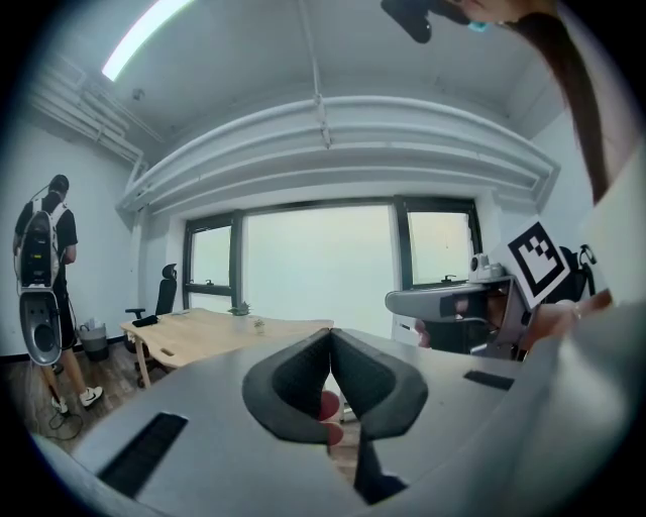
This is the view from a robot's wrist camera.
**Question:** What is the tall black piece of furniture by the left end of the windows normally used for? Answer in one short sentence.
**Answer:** It is an office chair, used for sitting on at a desk.

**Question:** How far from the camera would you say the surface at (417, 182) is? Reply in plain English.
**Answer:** 104.6 cm or so.

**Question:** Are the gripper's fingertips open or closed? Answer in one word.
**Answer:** Closed

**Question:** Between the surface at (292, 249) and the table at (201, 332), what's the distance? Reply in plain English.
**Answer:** roughly 104.3 cm

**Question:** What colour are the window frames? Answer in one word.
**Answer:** Black

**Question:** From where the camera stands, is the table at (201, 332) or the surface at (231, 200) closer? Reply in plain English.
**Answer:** That's the table at (201, 332).

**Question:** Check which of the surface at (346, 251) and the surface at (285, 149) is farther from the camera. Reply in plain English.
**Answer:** The surface at (346, 251) is the more distant one.

